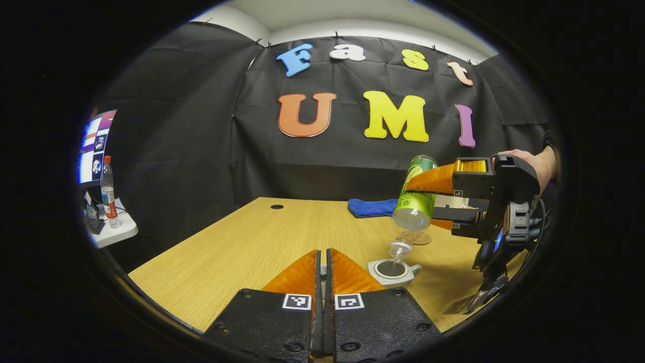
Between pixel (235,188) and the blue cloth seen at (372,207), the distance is 73.5 centimetres.
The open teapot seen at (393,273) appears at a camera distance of 16.9 centimetres.
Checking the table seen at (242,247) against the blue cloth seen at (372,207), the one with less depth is the table.
